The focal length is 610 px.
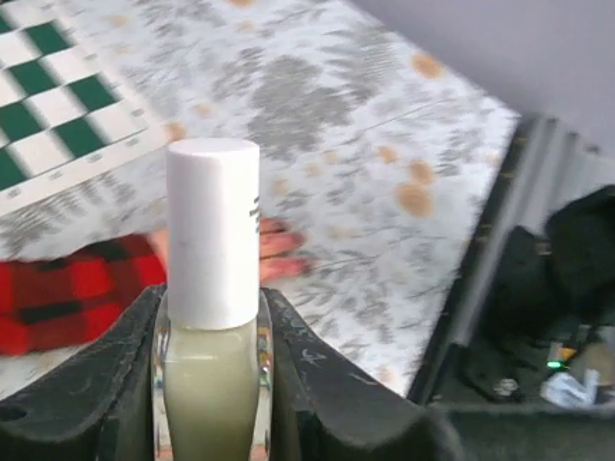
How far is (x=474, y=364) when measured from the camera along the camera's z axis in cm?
52.0

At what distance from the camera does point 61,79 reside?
1.677 feet

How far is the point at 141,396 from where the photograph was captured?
0.309 ft

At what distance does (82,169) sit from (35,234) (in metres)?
0.07

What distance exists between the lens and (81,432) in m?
0.06

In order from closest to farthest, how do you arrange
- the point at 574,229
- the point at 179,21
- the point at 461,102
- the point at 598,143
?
1. the point at 574,229
2. the point at 179,21
3. the point at 461,102
4. the point at 598,143

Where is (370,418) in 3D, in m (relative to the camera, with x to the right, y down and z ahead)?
(0.007, 0.023, 0.077)

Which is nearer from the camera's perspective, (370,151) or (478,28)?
(370,151)

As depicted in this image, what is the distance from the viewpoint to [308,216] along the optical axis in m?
0.54

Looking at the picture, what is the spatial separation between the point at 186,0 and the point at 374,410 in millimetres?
635

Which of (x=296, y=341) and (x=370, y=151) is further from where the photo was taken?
(x=370, y=151)

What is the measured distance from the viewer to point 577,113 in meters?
0.77

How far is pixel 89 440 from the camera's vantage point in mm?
62

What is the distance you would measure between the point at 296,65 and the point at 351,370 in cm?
58.8

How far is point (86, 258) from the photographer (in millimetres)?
382

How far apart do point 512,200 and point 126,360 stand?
2.031 feet

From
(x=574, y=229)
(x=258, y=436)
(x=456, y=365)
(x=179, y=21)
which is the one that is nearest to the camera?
(x=258, y=436)

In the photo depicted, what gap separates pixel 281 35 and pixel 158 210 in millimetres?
287

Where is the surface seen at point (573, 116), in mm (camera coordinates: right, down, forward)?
(315, -138, 777)

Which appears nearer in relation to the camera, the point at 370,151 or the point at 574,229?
the point at 574,229

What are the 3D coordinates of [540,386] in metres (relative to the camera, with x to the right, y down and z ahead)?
(0.192, 0.131, 0.538)

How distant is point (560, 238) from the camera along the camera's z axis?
1.619 feet

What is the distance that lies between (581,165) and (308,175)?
0.37 meters
